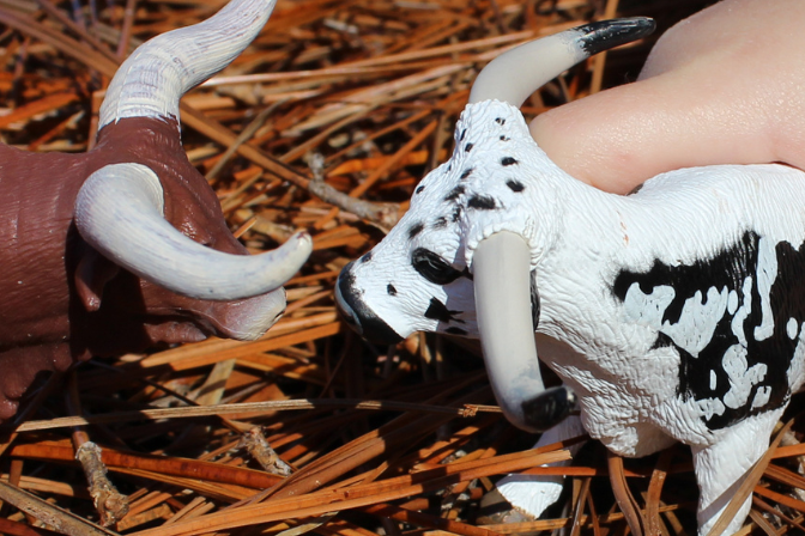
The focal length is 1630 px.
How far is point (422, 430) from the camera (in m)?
0.282
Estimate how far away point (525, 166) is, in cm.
23.9
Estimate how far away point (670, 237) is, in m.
0.245
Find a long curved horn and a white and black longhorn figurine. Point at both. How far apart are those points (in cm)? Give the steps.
Long curved horn: at (164, 248), depth ≈ 22.4 cm
White and black longhorn figurine: at (617, 286), depth ≈ 24.1 cm
Gap in the image plane ≈ 6.6 cm
Depth gap = 24.1 − 22.4 = 1.7 cm
Straight-line distance = √(gap in the image plane² + depth gap²) = √(6.6² + 1.7²) = 6.8 cm
